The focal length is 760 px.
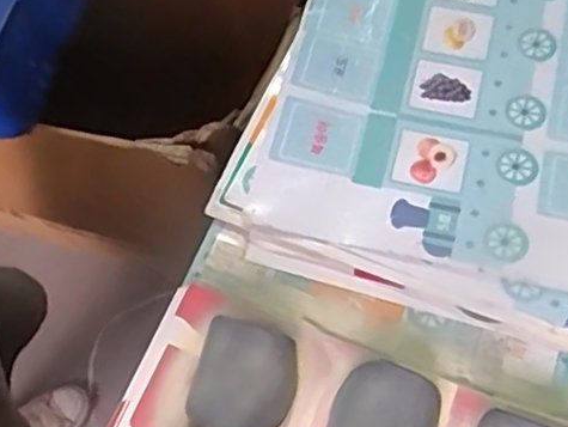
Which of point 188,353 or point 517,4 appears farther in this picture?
point 517,4

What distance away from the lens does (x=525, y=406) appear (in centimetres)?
63.8

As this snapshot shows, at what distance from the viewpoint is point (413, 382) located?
1.982ft

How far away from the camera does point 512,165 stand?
751 millimetres

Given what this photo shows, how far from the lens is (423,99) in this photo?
0.797 m

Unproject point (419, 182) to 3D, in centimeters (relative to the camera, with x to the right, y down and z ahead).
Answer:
(13.2, -3.0, 75.0)

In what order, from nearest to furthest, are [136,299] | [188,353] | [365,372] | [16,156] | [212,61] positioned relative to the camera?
[365,372] < [188,353] < [16,156] < [212,61] < [136,299]

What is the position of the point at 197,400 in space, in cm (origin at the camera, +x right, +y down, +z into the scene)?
(-7.1, 15.4, 62.5)

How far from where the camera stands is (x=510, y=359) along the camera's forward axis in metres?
0.670

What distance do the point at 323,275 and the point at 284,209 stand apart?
0.075m

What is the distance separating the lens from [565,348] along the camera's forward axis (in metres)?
0.667

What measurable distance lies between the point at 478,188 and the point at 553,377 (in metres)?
0.191

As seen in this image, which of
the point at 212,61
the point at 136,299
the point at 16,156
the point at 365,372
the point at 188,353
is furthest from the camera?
the point at 136,299

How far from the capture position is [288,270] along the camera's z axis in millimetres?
725

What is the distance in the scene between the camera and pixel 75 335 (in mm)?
1561

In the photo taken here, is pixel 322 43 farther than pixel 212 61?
No

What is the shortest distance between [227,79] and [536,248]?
0.720 meters

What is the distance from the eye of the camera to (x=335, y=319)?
69.0 cm

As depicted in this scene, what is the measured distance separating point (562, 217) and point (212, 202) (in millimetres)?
336

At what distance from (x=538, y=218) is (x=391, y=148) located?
6.17 inches

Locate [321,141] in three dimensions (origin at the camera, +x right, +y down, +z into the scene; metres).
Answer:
(0.037, -0.072, 0.767)

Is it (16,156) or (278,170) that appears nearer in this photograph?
(278,170)

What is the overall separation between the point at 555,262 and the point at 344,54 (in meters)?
0.303
